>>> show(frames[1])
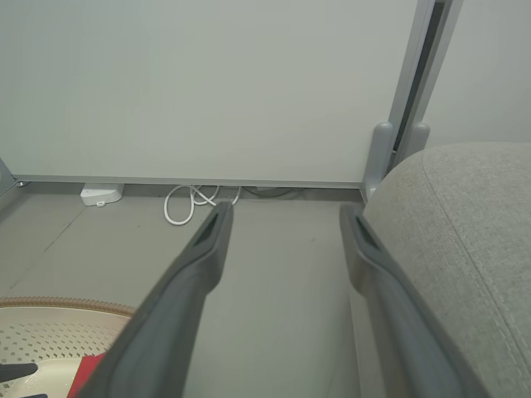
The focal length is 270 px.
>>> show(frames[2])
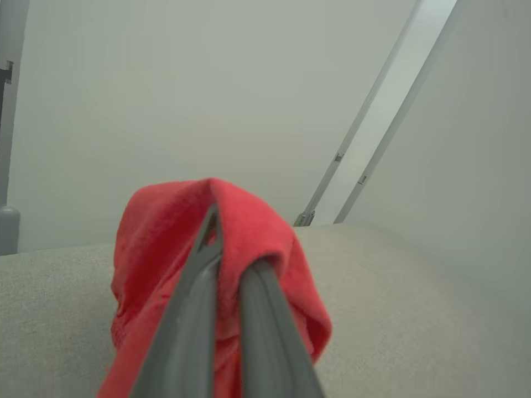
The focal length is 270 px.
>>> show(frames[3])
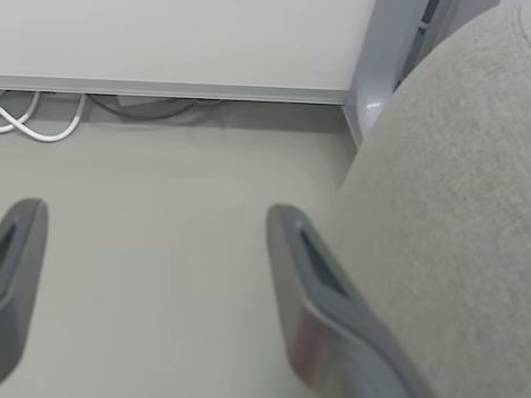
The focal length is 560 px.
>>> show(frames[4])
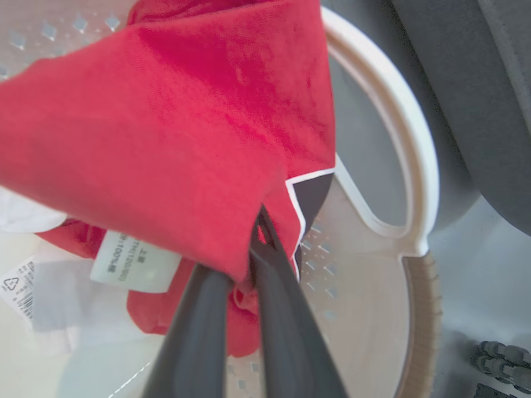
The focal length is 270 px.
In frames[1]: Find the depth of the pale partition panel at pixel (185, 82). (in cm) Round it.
55 centimeters.
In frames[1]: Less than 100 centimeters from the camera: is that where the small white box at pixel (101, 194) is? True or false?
True.
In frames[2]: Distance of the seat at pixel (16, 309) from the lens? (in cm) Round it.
21 centimeters.
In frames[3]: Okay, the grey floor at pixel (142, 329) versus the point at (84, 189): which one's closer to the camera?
The grey floor at pixel (142, 329).
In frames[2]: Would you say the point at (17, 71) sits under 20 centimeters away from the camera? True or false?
False.
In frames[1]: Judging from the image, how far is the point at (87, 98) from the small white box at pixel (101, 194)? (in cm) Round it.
27 centimeters.
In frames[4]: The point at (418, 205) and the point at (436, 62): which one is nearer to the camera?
The point at (418, 205).
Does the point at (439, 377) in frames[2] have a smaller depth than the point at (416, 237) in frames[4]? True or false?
False.
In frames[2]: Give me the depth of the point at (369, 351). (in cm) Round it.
34 centimeters.
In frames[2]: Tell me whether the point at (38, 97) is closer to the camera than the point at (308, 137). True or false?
True.
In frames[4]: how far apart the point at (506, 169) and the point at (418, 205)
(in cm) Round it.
27 centimeters.
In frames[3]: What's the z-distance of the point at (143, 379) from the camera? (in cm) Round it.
47 centimeters.
